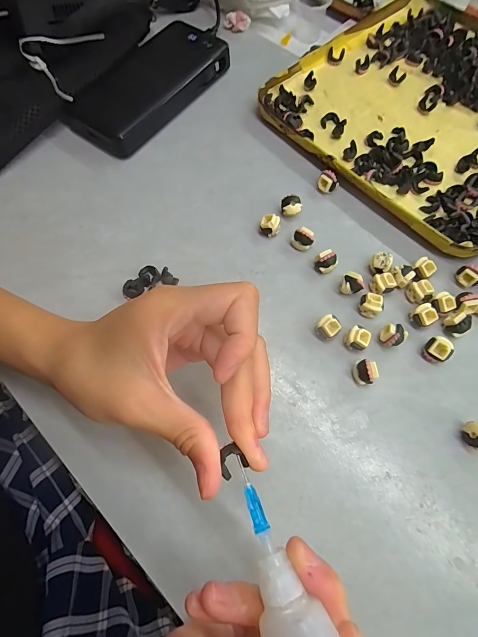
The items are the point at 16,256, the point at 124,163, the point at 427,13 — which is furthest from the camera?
the point at 427,13

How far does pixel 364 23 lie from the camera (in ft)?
1.183

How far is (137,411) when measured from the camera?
0.525ft

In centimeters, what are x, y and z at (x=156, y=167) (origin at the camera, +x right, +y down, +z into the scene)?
(-7.5, -13.7, 31.5)

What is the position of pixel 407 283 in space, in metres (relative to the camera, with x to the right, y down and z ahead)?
(0.122, -0.026, 0.251)

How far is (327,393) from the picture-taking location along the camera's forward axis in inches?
9.21

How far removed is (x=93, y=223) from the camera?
292 millimetres

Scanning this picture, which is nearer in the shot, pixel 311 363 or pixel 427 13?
pixel 311 363

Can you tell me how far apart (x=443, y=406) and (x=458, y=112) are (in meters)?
0.275

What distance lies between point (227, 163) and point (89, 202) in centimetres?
12.6

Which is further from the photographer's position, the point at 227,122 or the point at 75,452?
the point at 227,122

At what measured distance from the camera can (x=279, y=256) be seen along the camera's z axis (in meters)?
0.273

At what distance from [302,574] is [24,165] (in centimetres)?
37.3

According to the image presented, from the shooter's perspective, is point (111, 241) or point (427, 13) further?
point (427, 13)

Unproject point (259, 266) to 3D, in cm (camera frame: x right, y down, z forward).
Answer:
(1.6, -4.1, 27.1)

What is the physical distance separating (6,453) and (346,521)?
1.276 feet

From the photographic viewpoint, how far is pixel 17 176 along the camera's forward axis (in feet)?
1.026

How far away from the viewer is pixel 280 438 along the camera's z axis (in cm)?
22.3

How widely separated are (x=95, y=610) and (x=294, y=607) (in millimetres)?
320

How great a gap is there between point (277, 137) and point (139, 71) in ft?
0.472

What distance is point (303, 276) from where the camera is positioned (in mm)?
269

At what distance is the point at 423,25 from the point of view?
0.358 m

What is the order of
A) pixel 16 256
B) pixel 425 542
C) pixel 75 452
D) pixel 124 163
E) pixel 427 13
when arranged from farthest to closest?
pixel 427 13 → pixel 124 163 → pixel 16 256 → pixel 75 452 → pixel 425 542
